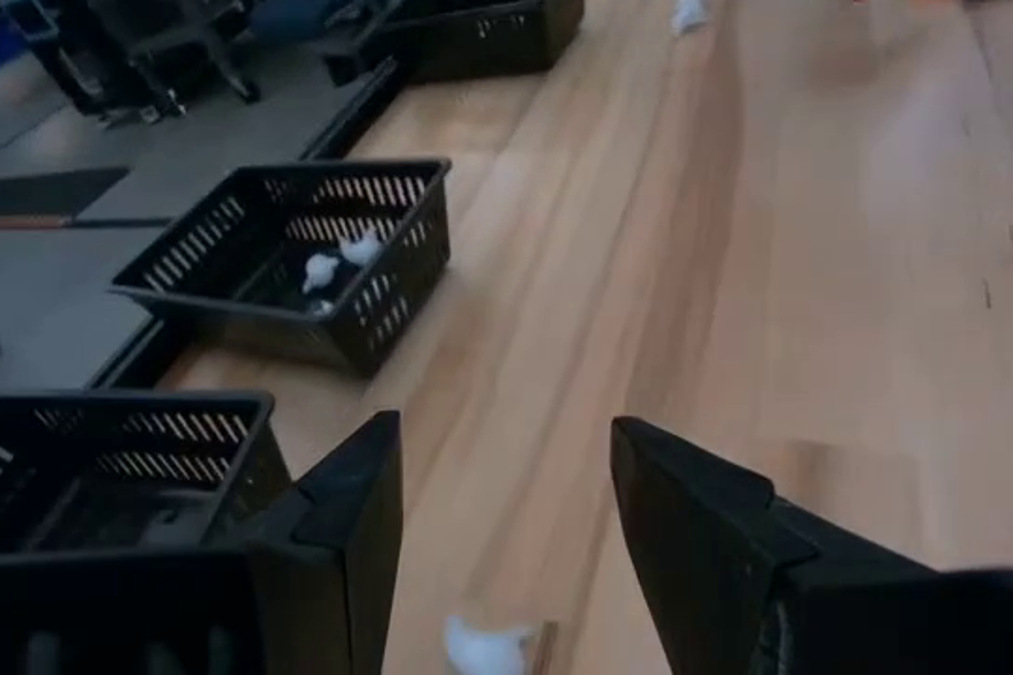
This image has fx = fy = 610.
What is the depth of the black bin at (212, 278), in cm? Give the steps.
Physical size ≈ 16.5 cm
Edge pixels: (128, 268), (443, 268)
Size in the image = 443 - 128 = 315 px
Depth = focal length · physical size / size in the image = 610 · 16.5 / 315 = 32.0 cm
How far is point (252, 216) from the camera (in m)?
0.37
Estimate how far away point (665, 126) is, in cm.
35.6
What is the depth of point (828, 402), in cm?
20.7
